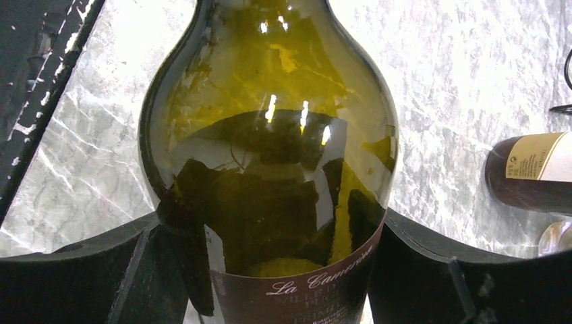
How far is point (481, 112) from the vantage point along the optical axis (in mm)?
300

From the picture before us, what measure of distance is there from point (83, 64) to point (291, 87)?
0.641ft

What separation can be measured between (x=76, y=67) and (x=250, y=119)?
19.4 cm

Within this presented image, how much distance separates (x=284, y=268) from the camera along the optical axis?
0.070 metres

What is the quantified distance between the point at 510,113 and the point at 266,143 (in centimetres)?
35.2

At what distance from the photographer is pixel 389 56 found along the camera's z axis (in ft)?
0.870

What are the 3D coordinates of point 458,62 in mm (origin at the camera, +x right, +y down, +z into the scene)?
(167, -98, 290)

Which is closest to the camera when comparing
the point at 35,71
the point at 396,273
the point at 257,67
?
the point at 257,67

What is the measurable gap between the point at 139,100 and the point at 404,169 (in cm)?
22.6

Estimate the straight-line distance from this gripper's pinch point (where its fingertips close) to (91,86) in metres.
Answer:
0.152

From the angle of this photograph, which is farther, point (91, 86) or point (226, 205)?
point (91, 86)

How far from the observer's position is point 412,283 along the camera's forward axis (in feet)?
0.250

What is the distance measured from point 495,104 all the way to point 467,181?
89 mm

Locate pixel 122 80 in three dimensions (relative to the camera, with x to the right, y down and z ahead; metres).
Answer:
(-0.116, -0.055, 0.199)

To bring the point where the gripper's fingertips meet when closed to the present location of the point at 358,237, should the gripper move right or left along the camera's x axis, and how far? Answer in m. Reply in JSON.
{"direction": "right", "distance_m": 0.024}

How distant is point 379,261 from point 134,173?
0.568 ft

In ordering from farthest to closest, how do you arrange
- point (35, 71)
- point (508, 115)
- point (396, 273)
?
point (508, 115)
point (35, 71)
point (396, 273)

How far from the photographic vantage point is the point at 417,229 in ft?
0.301

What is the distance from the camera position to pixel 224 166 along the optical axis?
0.204 feet

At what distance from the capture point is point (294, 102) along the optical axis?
0.205ft

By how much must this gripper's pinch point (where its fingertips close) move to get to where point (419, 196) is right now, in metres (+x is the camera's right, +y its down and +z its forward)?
(0.127, 0.015, 0.127)

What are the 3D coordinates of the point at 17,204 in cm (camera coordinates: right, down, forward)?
(-17.2, 2.8, 18.2)

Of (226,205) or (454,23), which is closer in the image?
(226,205)

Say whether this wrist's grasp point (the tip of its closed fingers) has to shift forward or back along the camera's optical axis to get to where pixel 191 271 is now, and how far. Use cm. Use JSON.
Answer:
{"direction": "back", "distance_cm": 6.9}

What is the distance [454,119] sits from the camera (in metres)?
0.289

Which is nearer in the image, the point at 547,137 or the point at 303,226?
the point at 303,226

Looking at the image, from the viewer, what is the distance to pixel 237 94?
0.062m
